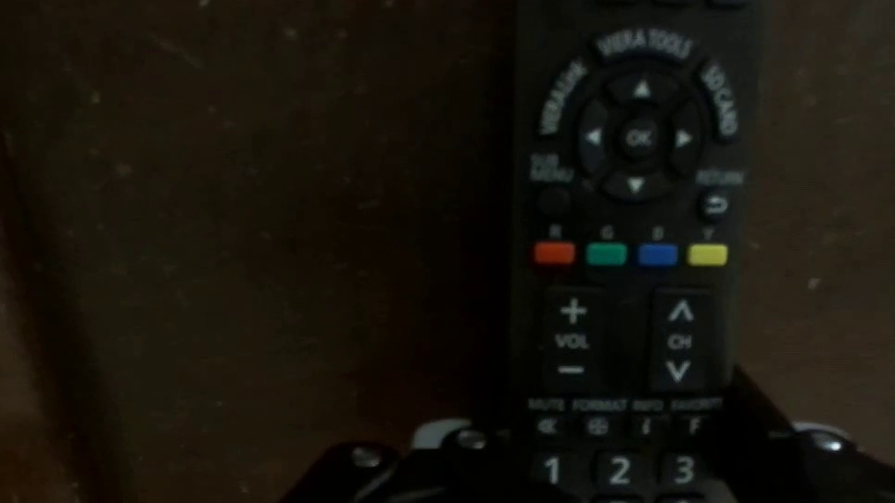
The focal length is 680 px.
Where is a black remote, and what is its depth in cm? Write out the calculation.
Position in the image: (636, 54)
Endpoints: (512, 264), (736, 271)
Size in the image = √((736 − 512)² + (271 − 264)²) = 224 px
True size ≈ 4.7 cm
Depth = focal length × true size ÷ size in the image = 680 × 4.7 ÷ 224 = 14.3 cm
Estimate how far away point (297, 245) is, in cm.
16.6
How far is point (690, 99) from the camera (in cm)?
13.5
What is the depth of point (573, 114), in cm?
13.5
